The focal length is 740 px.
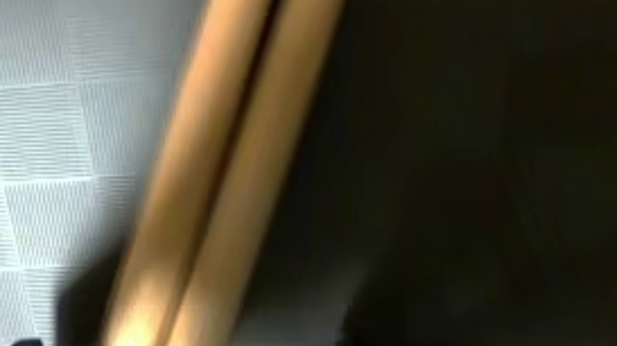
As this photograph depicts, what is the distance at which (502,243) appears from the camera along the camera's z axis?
9.1cm

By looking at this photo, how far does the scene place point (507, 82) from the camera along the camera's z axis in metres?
0.085

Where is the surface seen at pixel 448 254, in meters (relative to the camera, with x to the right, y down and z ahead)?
(0.016, 0.010, 0.092)

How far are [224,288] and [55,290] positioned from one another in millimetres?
24

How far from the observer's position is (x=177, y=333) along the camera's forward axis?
0.092 meters

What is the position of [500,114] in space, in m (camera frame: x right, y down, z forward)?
(0.021, -0.007, 0.086)

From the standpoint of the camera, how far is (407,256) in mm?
92

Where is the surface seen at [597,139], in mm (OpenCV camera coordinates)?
(32, -4, 87)

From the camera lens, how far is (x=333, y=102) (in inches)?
3.37

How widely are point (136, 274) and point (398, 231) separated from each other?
32 mm

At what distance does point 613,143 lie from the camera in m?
0.087

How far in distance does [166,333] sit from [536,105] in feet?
0.169

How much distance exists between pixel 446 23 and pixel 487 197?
0.069 feet

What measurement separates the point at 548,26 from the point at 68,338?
2.80 inches

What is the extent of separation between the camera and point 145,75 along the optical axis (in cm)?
8.4

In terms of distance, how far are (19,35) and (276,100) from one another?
0.104 ft

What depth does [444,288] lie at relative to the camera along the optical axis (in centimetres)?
9.4

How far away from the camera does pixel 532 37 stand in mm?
83
